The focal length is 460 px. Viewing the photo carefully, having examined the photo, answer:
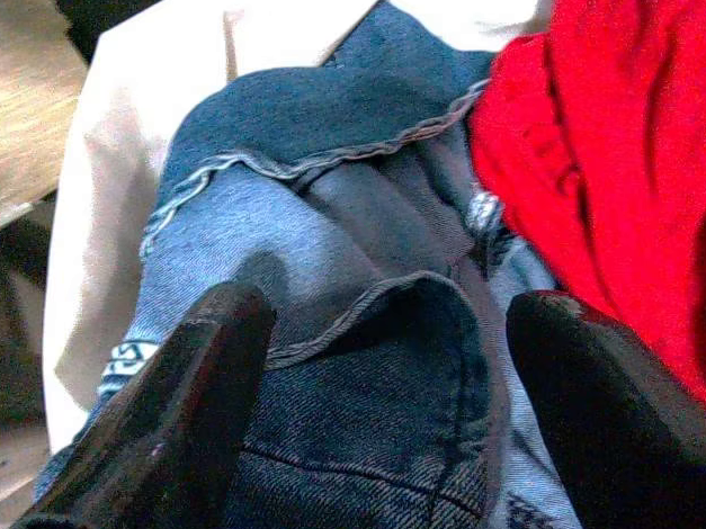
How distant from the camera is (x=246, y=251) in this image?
0.397 feet

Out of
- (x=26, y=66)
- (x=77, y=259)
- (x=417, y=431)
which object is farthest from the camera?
(x=26, y=66)

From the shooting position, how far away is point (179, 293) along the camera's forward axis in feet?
0.379

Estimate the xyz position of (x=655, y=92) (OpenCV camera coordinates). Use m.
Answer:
(0.118, -0.067, 0.176)

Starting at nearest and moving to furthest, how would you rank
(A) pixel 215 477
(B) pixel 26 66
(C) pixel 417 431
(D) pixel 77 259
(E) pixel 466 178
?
1. (A) pixel 215 477
2. (C) pixel 417 431
3. (D) pixel 77 259
4. (E) pixel 466 178
5. (B) pixel 26 66

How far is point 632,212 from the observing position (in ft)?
0.563

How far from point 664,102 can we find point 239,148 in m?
0.159

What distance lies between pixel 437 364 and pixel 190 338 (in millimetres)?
60

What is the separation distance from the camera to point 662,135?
17.1 cm

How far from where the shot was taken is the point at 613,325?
0.249 ft

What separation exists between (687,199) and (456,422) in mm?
131

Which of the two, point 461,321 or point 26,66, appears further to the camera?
point 26,66

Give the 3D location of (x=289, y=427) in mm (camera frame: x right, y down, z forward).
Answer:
(-14, 36, 101)

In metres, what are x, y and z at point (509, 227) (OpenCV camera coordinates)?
(0.063, -0.015, 0.184)

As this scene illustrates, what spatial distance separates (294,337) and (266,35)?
0.127m

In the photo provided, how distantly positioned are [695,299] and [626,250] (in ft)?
0.090

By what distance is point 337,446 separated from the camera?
0.321ft

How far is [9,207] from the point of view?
0.412m

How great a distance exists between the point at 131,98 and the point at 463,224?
5.01 inches

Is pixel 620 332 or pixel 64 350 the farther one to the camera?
pixel 64 350

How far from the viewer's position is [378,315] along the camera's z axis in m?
0.115

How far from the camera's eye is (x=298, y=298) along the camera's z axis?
0.115 metres
